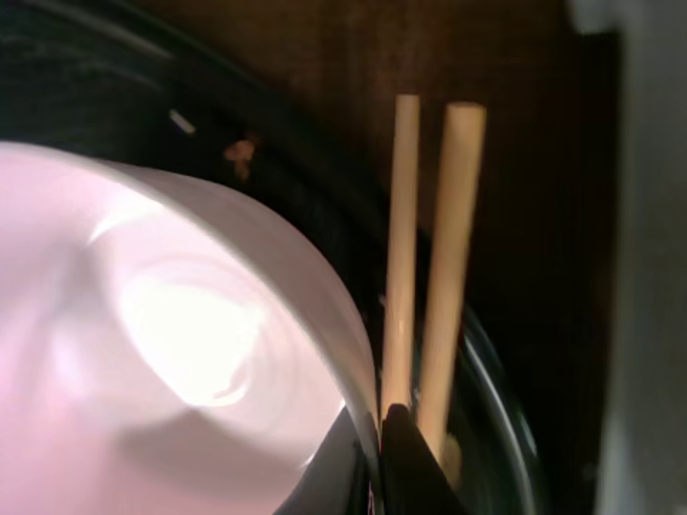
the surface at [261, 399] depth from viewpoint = 0.134 m
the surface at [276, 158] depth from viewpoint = 0.117 m
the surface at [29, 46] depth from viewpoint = 0.115 m
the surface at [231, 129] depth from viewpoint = 0.117 m
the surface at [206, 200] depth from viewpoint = 0.114 m
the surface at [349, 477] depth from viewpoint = 0.064 m
